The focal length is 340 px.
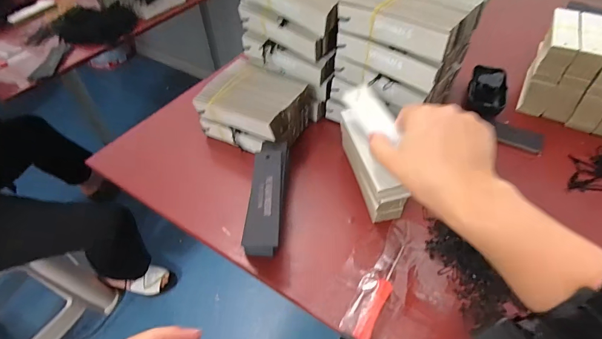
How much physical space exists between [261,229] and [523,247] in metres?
0.22

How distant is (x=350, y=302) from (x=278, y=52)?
32.9cm

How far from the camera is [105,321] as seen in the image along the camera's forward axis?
106.5 cm

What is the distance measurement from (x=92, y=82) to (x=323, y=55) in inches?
50.30

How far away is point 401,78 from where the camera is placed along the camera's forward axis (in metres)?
0.39

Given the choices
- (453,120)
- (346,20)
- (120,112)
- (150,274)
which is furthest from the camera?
(120,112)

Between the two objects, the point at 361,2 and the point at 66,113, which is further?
the point at 66,113

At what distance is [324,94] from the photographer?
48.4 cm

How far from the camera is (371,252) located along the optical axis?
36.7 centimetres

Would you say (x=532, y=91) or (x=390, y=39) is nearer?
(x=390, y=39)

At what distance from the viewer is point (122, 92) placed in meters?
1.56

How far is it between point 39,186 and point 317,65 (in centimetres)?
108.0

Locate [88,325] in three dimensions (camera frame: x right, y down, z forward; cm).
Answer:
(-65.3, 48.2, 103.5)

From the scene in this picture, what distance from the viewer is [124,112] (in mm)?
1562

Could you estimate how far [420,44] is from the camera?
34.7cm

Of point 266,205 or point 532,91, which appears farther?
point 532,91

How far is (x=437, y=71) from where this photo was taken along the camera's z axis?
1.169 feet

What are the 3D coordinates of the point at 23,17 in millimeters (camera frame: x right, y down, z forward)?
(-726, -398, 880)

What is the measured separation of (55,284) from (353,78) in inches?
39.33

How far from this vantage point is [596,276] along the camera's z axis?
203 mm

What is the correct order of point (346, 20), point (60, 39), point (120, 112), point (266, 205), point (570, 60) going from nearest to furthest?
point (266, 205), point (346, 20), point (570, 60), point (60, 39), point (120, 112)

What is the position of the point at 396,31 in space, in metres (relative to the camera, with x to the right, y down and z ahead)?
(0.101, -0.146, 0.356)

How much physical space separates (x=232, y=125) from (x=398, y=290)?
282 millimetres
